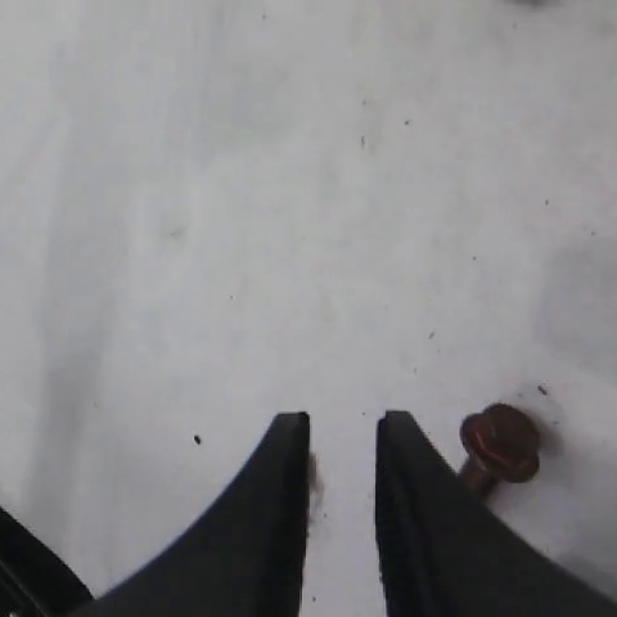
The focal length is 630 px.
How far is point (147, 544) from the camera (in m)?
0.29
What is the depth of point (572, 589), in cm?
6.4
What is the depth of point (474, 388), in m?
0.17
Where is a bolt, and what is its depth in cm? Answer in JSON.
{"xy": [501, 437], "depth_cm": 14.9}
